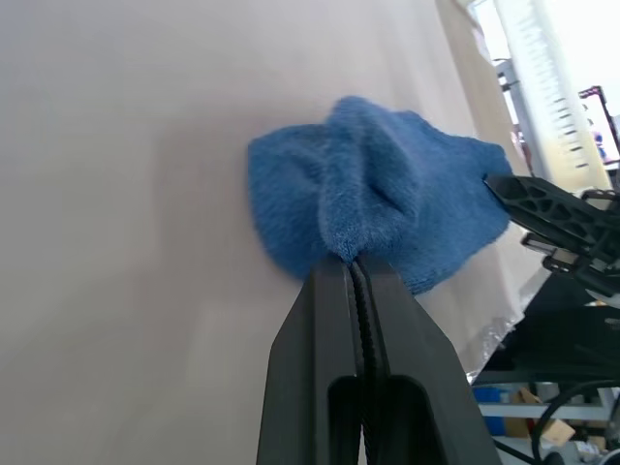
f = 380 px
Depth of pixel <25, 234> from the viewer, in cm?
Somewhere near 8.9 cm.

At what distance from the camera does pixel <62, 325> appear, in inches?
About 3.5 in.

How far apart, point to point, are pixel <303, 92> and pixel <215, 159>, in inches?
It's about 3.0 in.

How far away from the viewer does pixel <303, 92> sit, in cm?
That's 19.1 cm.

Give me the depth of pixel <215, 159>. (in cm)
13.7 cm, roughly.

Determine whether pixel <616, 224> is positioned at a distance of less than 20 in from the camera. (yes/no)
Yes.

